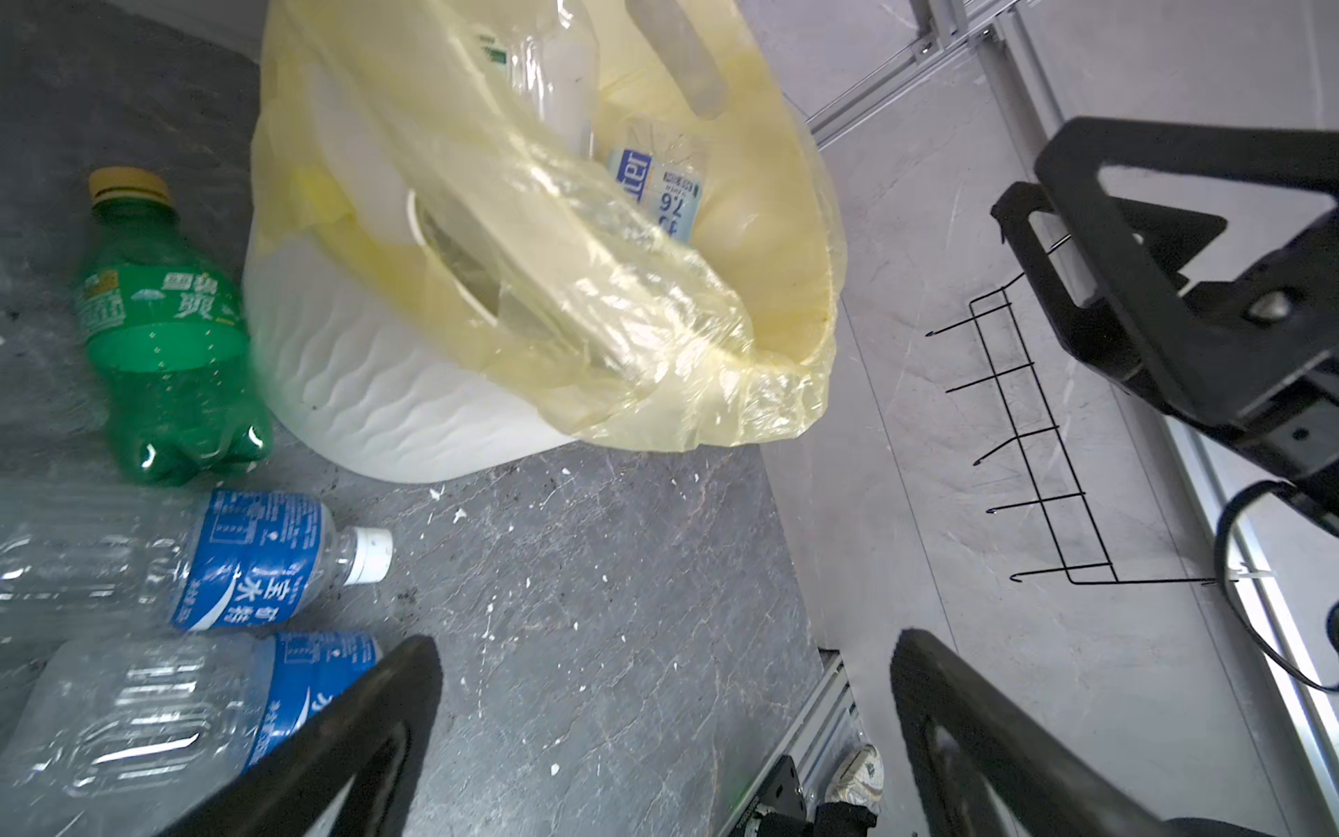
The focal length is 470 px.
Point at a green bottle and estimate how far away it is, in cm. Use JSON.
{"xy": [162, 327], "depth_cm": 23.2}
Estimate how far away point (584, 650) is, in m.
0.422
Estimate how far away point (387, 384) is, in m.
0.213
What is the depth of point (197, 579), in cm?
21.5
